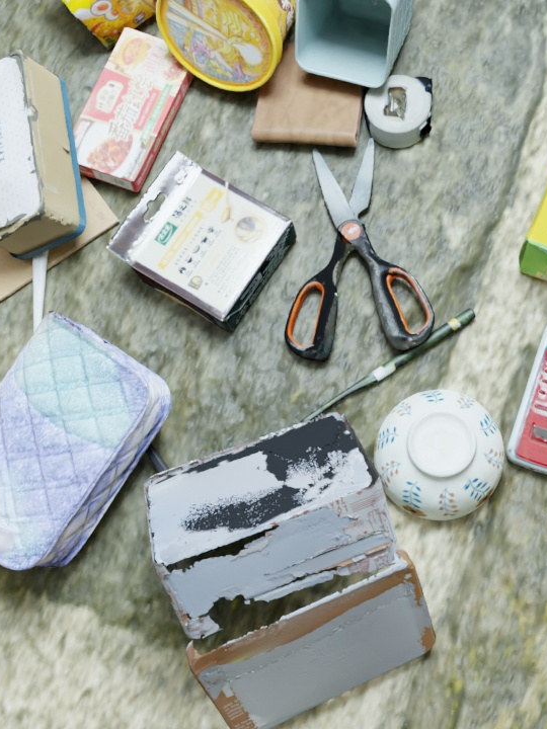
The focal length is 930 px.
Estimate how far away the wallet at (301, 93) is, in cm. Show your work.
Endpoints: (258, 93), (363, 93)
Real size ≈ 10.2 cm
Size in the image = 363 - 258 = 105 px
Depth = focal length * real size / size in the image = 930 * 10.2 / 105 = 90.3 cm
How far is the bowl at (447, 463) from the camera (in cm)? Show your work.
Endpoints: (373, 454), (505, 454)
Real size ≈ 11.1 cm
Size in the image = 505 - 373 = 132 px
Depth = focal length * real size / size in the image = 930 * 11.1 / 132 = 78.2 cm
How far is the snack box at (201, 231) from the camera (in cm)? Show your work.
Endpoints: (141, 197), (267, 282)
Real size ≈ 13.8 cm
Size in the image = sqrt((267 - 141)^2 + (282 - 197)^2) = 152 px
Depth = focal length * real size / size in the image = 930 * 13.8 / 152 = 84.4 cm
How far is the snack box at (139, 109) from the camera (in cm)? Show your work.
Endpoints: (159, 37), (93, 178)
Real size ≈ 14.9 cm
Size in the image = sqrt((159 - 93)^2 + (178 - 37)^2) = 156 px
Depth = focal length * real size / size in the image = 930 * 14.9 / 156 = 88.8 cm
